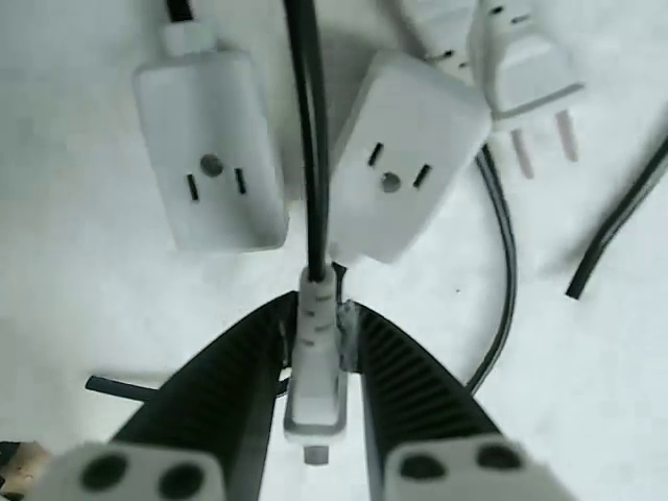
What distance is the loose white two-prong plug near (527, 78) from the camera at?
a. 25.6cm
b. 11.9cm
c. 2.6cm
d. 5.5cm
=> b.
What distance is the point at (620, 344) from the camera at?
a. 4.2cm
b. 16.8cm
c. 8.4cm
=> b.
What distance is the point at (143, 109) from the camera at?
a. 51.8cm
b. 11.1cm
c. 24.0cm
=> b.
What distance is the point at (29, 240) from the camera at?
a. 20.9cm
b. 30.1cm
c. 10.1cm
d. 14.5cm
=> d.
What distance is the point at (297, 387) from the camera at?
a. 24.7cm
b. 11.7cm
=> b.
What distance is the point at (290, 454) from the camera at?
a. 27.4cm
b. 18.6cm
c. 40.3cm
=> b.
